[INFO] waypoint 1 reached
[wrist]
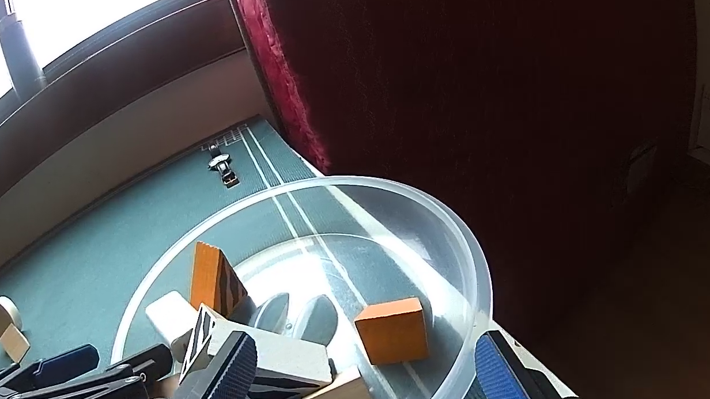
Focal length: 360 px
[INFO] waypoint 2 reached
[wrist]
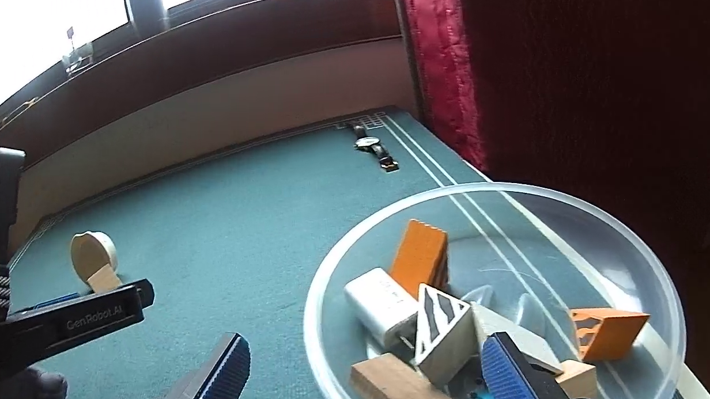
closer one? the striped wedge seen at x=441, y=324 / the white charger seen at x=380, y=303 the striped wedge
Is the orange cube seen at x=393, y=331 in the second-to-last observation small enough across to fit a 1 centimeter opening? no
